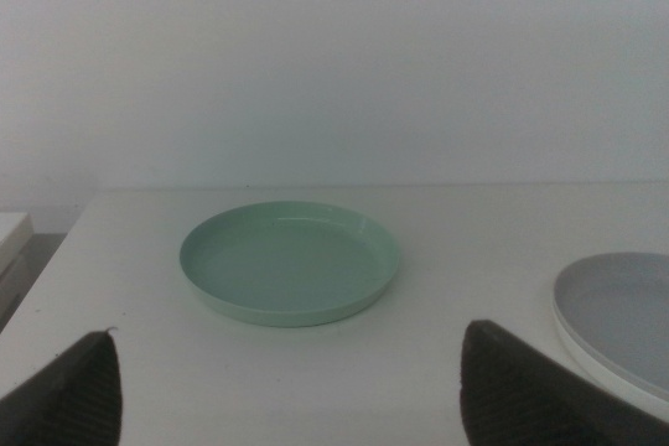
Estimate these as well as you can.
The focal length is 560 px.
<question>Pulling the white bowl located at (x=602, y=363) to centre it in the picture: is the trailing edge its left or right side?</question>
<answer>Right.</answer>
<question>To tow the white bowl located at (x=602, y=363) toward the nearer side edge of the picture, do you pull it left?</question>
<answer>No.</answer>
<question>To slide the grey bowl located at (x=626, y=297) toward the centre of the photo, which side of it should I push, right or left?</question>
<answer>Right.</answer>
